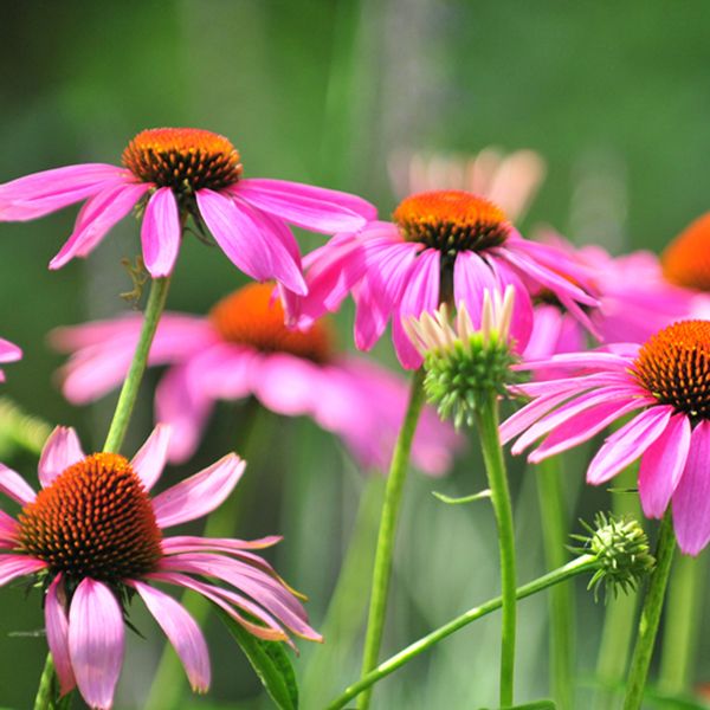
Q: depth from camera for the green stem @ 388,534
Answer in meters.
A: ~0.497m
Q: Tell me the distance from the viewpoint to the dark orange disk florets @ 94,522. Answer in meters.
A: ~0.477m
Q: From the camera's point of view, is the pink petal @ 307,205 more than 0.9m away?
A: No
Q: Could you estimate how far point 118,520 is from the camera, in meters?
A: ~0.476m
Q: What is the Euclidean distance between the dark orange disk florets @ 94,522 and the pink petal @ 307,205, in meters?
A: ~0.106m
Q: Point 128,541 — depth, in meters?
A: ~0.472m
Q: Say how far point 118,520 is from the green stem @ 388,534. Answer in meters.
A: ~0.066m
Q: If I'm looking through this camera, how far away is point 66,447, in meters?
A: ~0.523m
